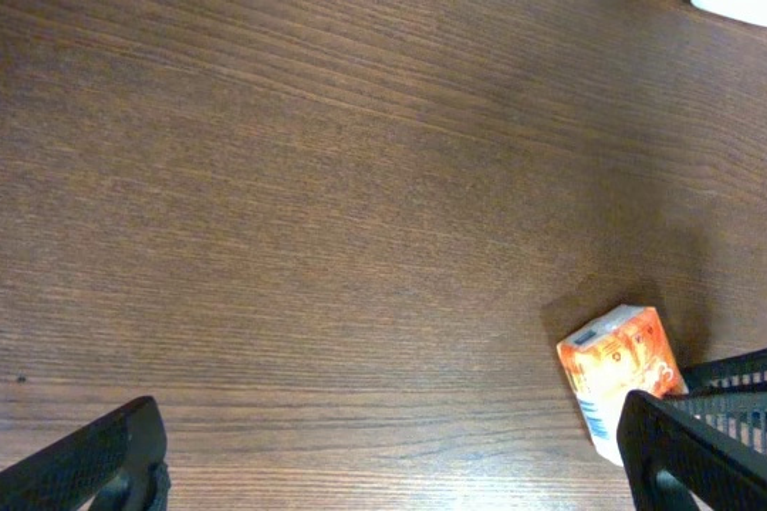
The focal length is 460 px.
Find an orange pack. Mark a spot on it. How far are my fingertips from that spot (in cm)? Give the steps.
Where the fingertips would meet: at (389, 420), depth ≈ 9.5 cm
Orange pack: at (615, 355), depth ≈ 23.7 cm
Ahead = object depth - fingertip depth = 23.7 - 9.5 = 14.2 cm
Right of the fingertips ≈ 11.6 cm
Down from the fingertips ≈ 1.7 cm
Distance = sqrt(ahead^2 + right^2 + down^2) = sqrt(14.2^2 + 11.6^2 + 1.7^2) = 18.4 cm
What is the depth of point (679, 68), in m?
0.28
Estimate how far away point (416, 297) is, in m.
0.24
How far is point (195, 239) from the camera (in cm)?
20.9
